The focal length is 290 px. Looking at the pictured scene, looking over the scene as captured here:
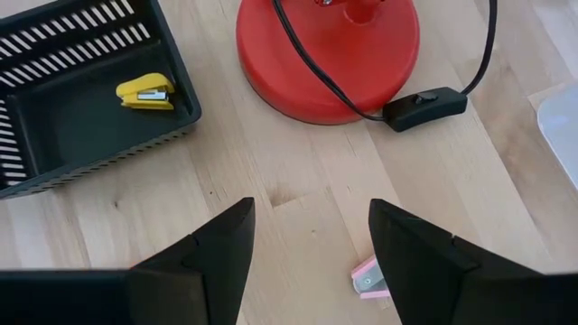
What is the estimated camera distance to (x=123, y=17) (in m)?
0.22

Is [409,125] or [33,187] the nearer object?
[33,187]

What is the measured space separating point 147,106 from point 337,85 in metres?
0.15

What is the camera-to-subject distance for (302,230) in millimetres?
223

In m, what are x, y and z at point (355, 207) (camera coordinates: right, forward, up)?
(0.052, 0.228, -0.035)

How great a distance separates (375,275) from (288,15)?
0.21 metres

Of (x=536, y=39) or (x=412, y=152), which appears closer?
(x=412, y=152)

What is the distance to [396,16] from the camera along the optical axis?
0.23m

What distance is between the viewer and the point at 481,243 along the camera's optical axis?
226 mm

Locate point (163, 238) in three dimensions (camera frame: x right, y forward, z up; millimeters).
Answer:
(-93, 220, -57)

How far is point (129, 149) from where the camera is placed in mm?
188

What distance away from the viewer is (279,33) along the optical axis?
22.2cm

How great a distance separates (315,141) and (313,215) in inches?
2.31

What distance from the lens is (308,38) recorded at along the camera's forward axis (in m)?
0.22

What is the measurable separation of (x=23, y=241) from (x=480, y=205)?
0.35 m

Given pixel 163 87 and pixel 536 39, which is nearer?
pixel 163 87

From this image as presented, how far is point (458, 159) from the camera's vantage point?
0.24 metres

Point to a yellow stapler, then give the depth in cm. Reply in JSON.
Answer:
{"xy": [145, 92], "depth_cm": 22.1}
